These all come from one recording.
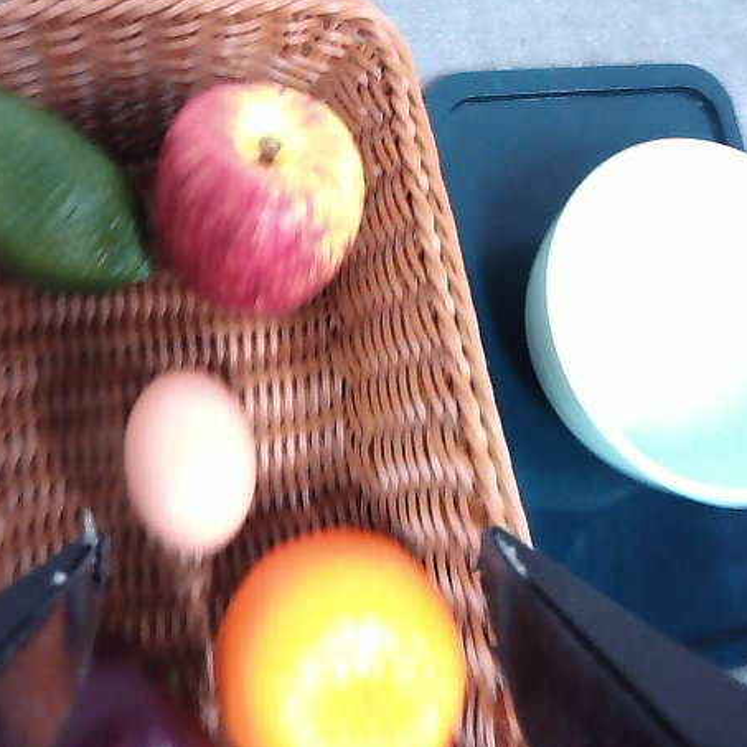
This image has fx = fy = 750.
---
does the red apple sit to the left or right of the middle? Left
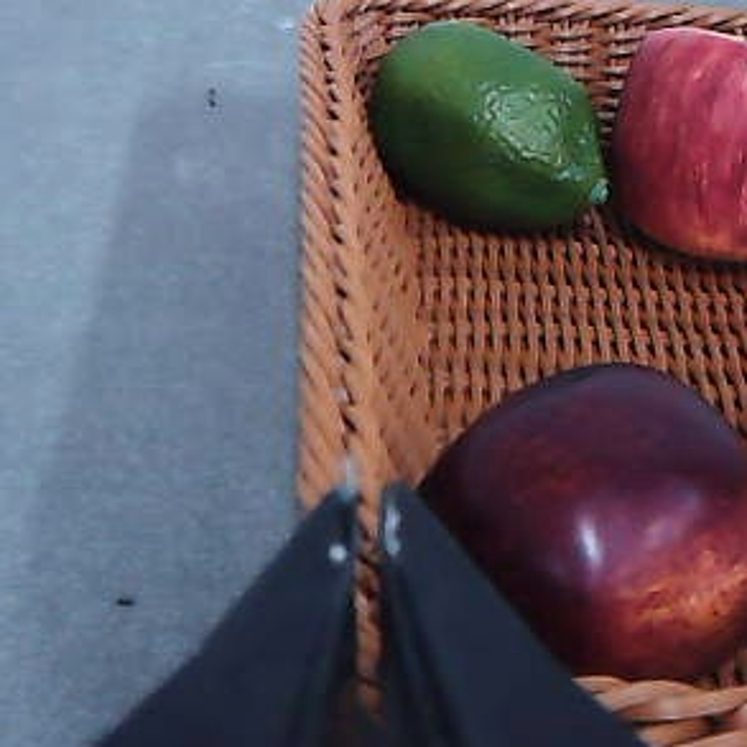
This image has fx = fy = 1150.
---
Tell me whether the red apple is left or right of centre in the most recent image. Right
